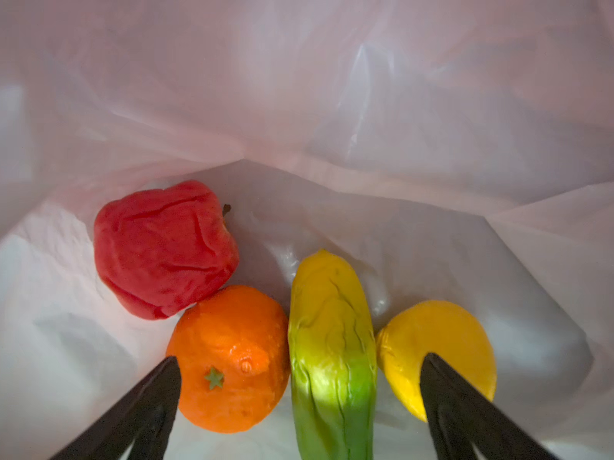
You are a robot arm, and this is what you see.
Tell me the distance from the viewpoint to the spot at (x=152, y=423).
A. 233 mm
B. 80 mm
C. 396 mm
D. 137 mm
B.

Determine the additional camera distance of the spot at (x=86, y=54) over the spot at (x=259, y=378).
A. 24 mm
B. 44 mm
C. 146 mm
D. 80 mm
D.

Estimate depth: the spot at (x=226, y=31).
A. 100 mm
B. 186 mm
B.

Which is farther from the spot the photo was taken from, the spot at (x=190, y=350) or the spot at (x=481, y=60)?
A. the spot at (x=190, y=350)
B. the spot at (x=481, y=60)
B.

What is the distance between the spot at (x=259, y=378) and the spot at (x=152, y=423), measured point to point?
A. 79 mm
B. 51 mm
B.

The spot at (x=190, y=350) and the spot at (x=226, y=31): distance?
A. 201 mm
B. 128 mm
A.

what's the real distance the spot at (x=86, y=54) to the spot at (x=573, y=71)
A. 727 mm
B. 1539 mm
C. 343 mm
D. 3258 mm
C.

Tell me the distance between the camera and the spot at (x=573, y=71).
A. 79 mm
B. 154 mm
C. 21 mm
D. 41 mm
B.

